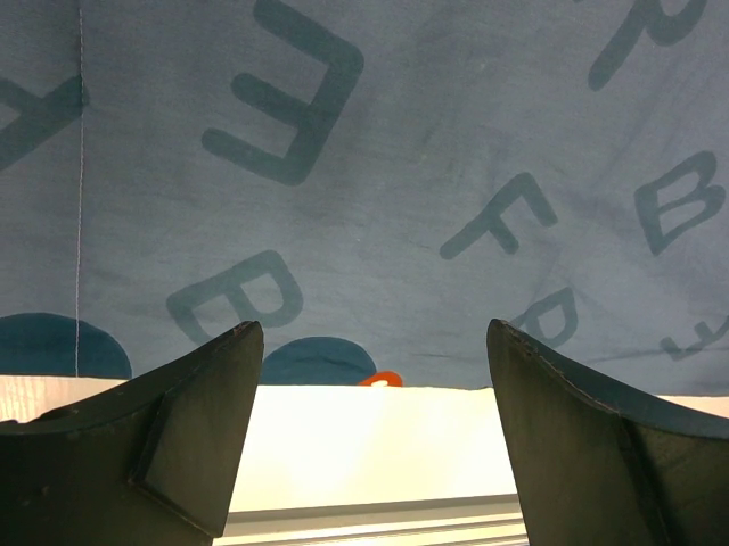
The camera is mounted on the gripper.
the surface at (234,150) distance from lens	168 mm.
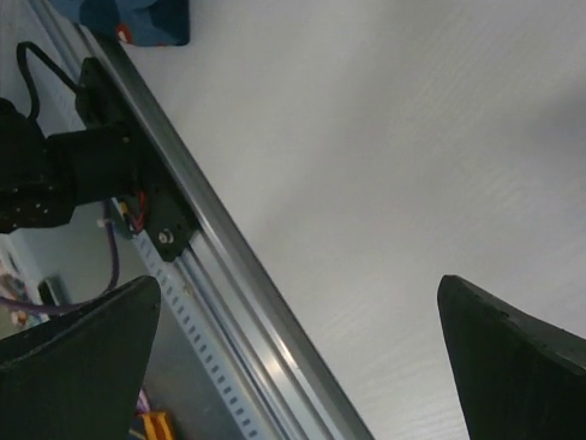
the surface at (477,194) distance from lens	209 mm.
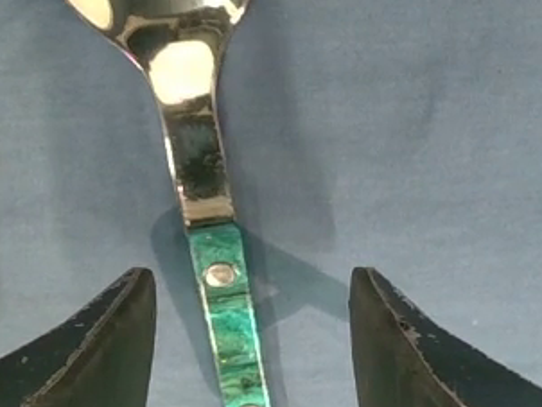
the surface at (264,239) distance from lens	164 mm.
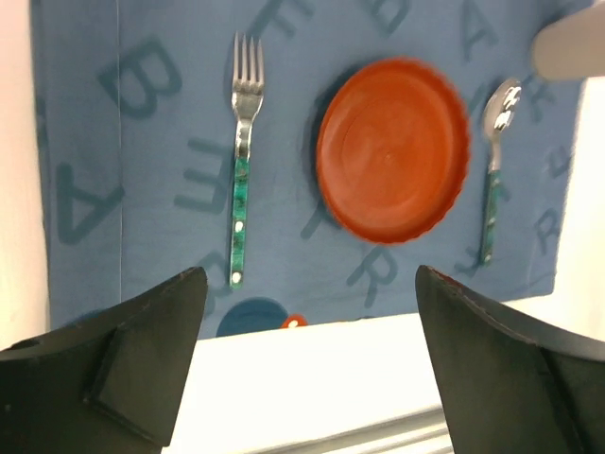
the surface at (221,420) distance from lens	354 mm.
